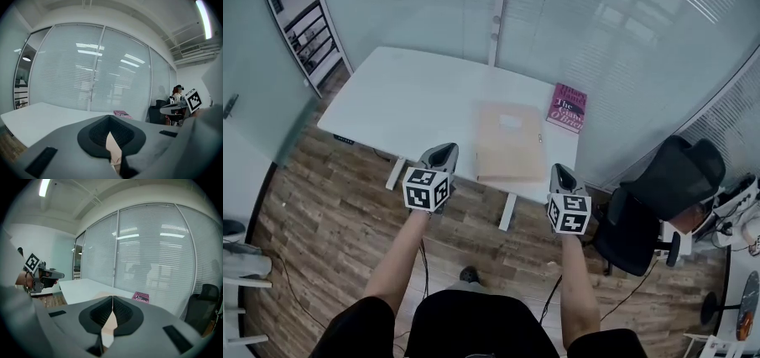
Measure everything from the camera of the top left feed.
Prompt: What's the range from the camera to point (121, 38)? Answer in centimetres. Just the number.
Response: 83.2

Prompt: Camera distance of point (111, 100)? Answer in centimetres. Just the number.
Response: 78.0

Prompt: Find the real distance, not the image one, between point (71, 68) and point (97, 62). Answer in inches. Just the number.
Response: 14.2

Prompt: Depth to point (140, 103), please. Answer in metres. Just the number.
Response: 0.938

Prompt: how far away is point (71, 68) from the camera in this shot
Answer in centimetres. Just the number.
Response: 60.8

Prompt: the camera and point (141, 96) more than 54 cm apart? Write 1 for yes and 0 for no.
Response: 1

